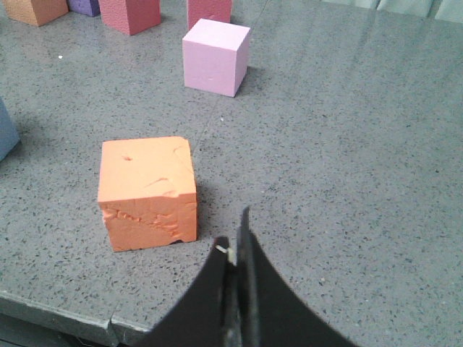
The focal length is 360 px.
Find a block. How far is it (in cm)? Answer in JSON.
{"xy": [147, 191], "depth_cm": 23.6}
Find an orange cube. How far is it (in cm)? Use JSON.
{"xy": [36, 12], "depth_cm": 50.6}
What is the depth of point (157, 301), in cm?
24.5
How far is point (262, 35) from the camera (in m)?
0.55
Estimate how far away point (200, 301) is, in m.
0.08
